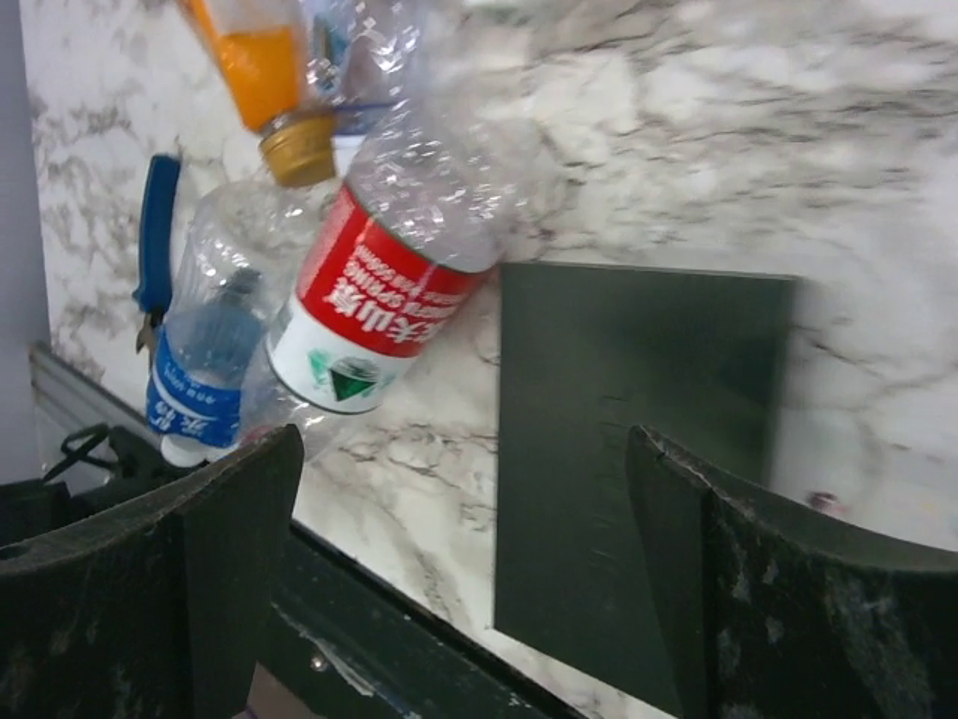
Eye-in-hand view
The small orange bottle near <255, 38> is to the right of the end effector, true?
No

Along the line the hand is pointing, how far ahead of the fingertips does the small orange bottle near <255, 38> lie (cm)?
18.0 cm

